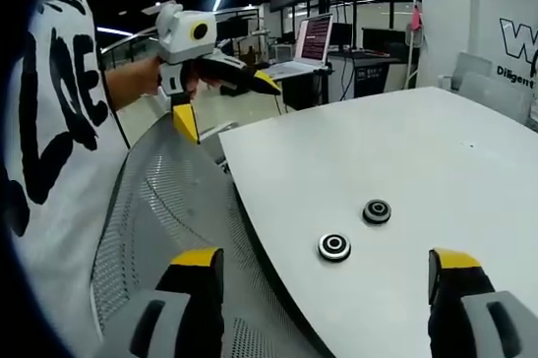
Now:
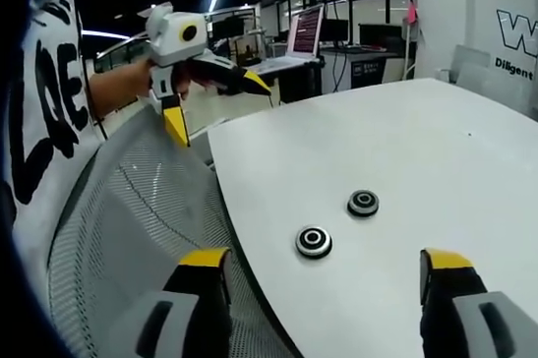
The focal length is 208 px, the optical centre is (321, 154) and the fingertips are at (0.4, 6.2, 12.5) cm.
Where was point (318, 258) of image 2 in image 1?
[339, 261]
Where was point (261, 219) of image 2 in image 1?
[282, 225]
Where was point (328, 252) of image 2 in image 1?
[347, 256]
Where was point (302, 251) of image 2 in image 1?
[324, 255]
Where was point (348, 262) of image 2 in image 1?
[365, 265]
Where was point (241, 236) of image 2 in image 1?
[264, 240]
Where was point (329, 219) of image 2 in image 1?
[346, 226]
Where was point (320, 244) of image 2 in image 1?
[341, 249]
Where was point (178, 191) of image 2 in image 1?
[193, 190]
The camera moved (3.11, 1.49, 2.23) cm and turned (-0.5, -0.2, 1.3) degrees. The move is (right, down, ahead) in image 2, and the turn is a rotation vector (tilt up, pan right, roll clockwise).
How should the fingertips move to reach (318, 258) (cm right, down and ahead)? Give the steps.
Same point in image 1: (339, 261)
Lens distortion: too large to triangulate
Depth ~ 22.4 cm
Right of the camera ~ -0.3 cm
Down from the camera ~ 12.3 cm
From the fingertips = (right, down, depth) - fingertips = (-0.3, 12.3, 22.4) - (0.4, 6.2, 12.5) = (-0.7, 6.1, 9.9) cm
Between the fingers? no
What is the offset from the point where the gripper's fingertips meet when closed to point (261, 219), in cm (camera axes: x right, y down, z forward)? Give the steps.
Same point in image 1: (282, 225)
Lens distortion: too large to triangulate
Depth ~ 28.2 cm
Right of the camera ~ -8.7 cm
Down from the camera ~ 9.5 cm
From the fingertips = (right, down, depth) - fingertips = (-8.7, 9.5, 28.2) - (0.4, 6.2, 12.5) = (-9.1, 3.3, 15.7) cm
Between the fingers? no
